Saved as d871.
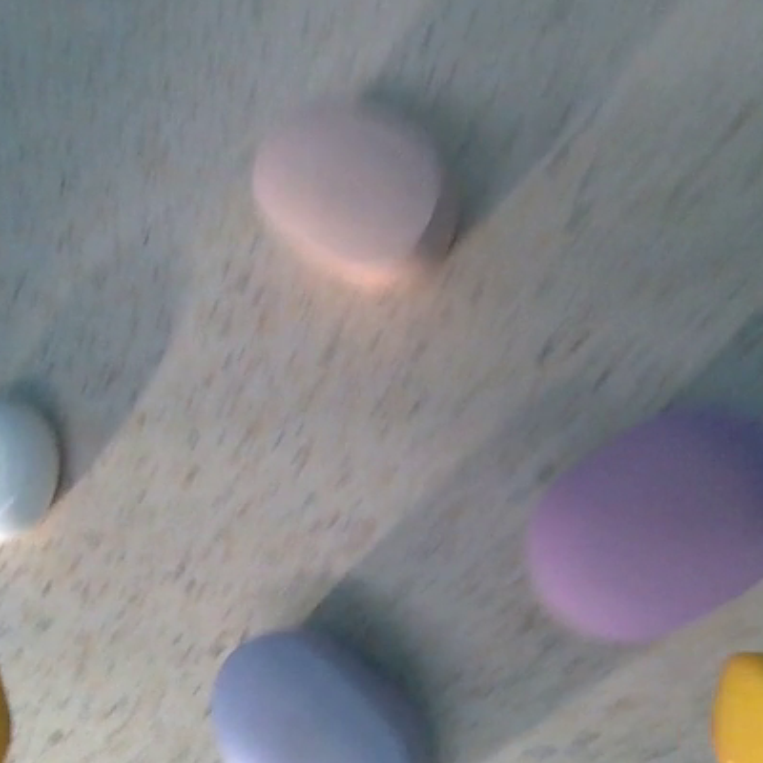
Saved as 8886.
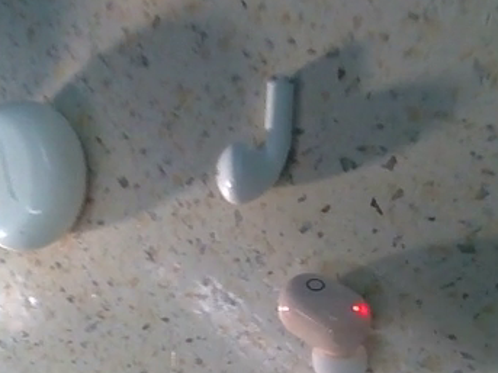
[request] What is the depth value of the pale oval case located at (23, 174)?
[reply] 174 millimetres.
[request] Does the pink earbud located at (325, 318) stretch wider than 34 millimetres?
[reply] No.
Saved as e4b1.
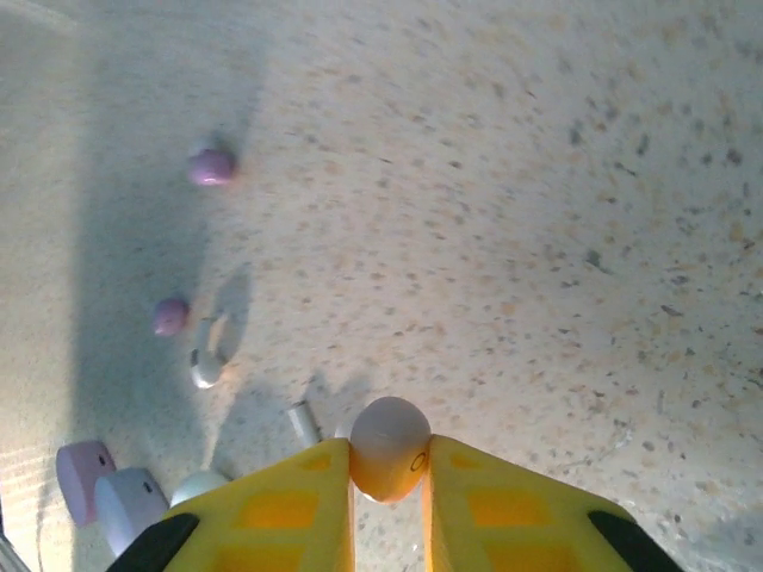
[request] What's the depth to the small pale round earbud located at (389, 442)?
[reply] 81 millimetres.
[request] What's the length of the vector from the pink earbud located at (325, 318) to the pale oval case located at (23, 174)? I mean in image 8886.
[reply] 100 millimetres.
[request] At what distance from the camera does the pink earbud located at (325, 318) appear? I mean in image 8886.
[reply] 124 millimetres.
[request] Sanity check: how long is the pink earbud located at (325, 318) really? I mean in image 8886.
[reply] 27 millimetres.
